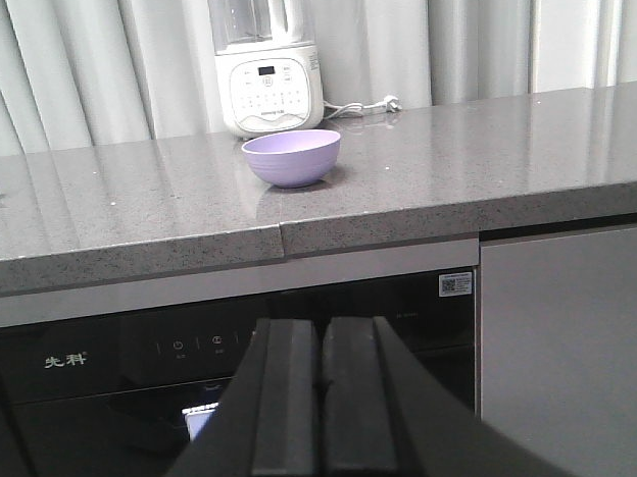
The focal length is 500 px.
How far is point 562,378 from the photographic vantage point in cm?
67.2

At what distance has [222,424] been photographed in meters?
0.080

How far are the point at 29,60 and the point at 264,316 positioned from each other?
2.795 ft

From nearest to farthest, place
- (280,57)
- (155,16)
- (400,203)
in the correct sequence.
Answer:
(400,203) → (280,57) → (155,16)

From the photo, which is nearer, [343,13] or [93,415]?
[93,415]

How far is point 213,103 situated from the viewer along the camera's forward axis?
1.124 m

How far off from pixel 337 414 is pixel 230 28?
108.4cm

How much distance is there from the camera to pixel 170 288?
58.8 centimetres

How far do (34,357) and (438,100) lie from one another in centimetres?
94.3

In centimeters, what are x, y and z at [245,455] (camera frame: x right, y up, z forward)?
(-1.0, -3.0, 7.2)

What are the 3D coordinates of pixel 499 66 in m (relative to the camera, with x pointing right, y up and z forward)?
(0.412, 0.392, 1.144)

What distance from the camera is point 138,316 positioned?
0.605 metres

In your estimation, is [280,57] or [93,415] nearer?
[93,415]

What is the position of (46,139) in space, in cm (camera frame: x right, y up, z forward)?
(-60.9, 22.4, 113.7)

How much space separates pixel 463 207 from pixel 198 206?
327mm

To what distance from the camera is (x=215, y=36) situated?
41.47 inches

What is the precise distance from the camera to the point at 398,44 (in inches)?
43.45

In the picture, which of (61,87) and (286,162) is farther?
(61,87)

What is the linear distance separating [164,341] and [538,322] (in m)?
0.459

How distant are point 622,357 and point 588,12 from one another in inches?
31.08

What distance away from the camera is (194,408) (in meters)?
0.660

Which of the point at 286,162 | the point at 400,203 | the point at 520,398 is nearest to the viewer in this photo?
the point at 400,203

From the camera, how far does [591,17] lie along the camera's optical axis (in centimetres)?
108.4
